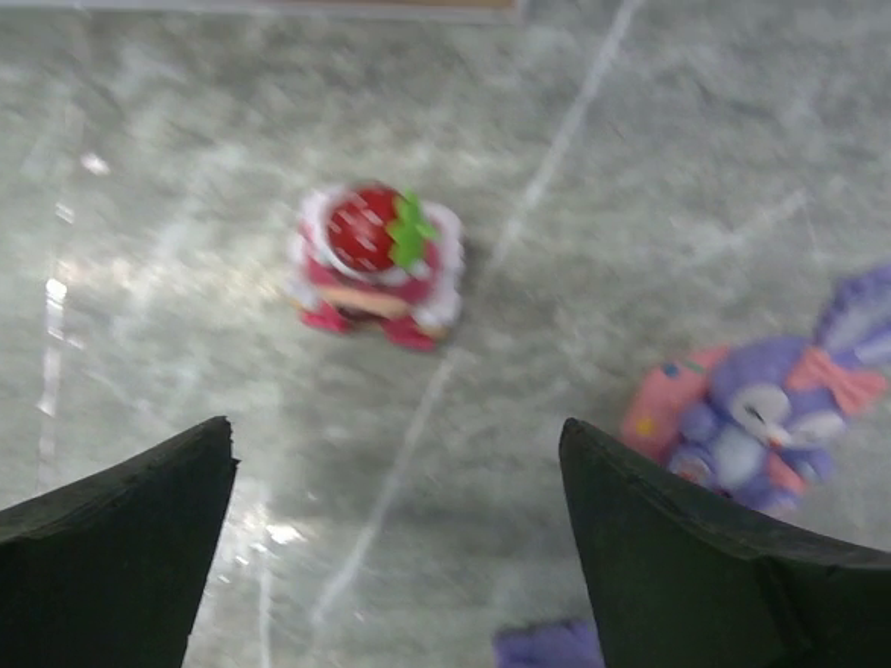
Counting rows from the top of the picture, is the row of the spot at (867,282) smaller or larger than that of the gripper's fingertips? smaller
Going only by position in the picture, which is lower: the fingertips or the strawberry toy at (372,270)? the fingertips
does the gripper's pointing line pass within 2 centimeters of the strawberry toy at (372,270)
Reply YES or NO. NO
